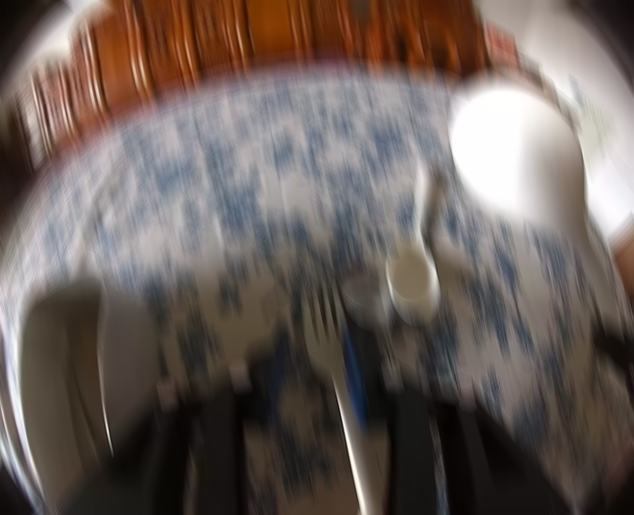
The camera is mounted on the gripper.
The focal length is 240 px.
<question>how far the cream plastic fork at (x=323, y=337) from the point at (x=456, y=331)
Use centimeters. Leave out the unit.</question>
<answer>8.3</answer>
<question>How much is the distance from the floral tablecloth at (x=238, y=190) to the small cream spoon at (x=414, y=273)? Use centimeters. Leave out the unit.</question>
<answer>14.9</answer>
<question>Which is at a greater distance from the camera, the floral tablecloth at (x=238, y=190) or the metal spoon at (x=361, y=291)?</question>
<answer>floral tablecloth</answer>
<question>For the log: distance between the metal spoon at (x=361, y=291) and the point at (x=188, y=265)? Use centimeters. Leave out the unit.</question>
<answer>11.7</answer>
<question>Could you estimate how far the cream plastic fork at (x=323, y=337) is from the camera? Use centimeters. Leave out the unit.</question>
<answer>12.8</answer>
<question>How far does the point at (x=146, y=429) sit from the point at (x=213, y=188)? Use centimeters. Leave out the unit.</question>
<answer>18.9</answer>
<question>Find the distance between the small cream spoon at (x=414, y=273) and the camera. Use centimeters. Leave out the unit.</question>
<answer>13.4</answer>
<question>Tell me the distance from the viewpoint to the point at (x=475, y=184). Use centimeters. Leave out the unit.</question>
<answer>7.1</answer>
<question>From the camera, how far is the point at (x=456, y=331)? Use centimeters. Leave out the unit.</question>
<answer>13.0</answer>
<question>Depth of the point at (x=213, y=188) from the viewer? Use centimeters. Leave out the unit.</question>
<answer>19.0</answer>
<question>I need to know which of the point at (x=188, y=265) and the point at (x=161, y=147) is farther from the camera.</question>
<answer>point at (x=161, y=147)</answer>
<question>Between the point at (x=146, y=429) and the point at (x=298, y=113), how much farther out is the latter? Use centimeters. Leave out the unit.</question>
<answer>20.9</answer>
